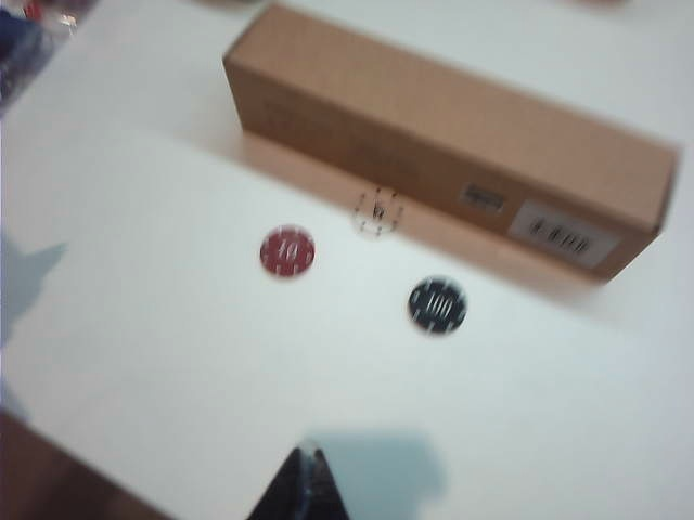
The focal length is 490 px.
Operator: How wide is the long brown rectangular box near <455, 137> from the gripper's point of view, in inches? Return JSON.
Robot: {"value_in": 3.5}
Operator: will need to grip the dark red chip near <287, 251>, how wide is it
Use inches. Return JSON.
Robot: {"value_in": 1.5}
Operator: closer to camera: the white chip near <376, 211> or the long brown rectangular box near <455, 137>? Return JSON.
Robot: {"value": "long brown rectangular box"}
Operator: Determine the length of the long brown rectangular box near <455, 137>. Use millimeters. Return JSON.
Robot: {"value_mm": 286}
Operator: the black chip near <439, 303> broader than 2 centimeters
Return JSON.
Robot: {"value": true}
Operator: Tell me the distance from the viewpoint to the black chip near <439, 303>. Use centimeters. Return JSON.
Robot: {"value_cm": 33.0}
